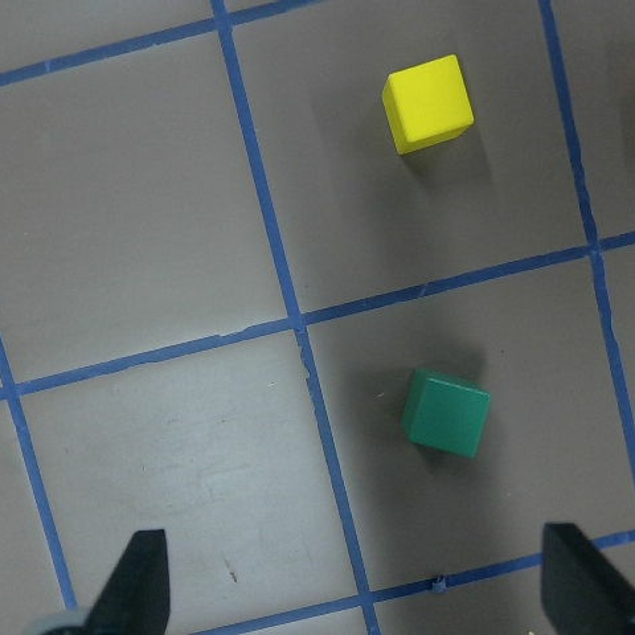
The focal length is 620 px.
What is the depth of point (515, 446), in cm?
50.5
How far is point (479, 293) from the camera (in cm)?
48.9
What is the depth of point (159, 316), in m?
0.493
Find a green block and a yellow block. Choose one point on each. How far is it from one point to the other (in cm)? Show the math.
Green block: at (449, 413), depth: about 44.6 cm
Yellow block: at (426, 105), depth: about 42.8 cm
Offset in the image plane: about 21.7 cm
Depth offset = 44.6 - 42.8 = 1.8 cm
Straight-line distance = sqrt(offset in the image plane^2 + depth offset^2) = sqrt(21.7^2 + 1.8^2) = 21.8 cm
